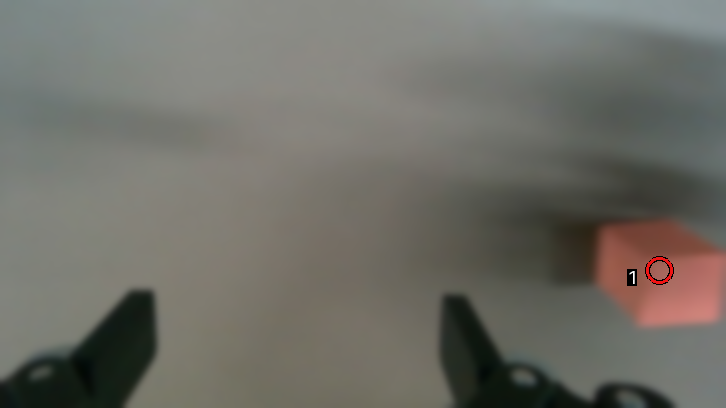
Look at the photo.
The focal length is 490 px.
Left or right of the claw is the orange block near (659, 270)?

right

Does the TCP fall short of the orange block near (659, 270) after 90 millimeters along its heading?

Yes

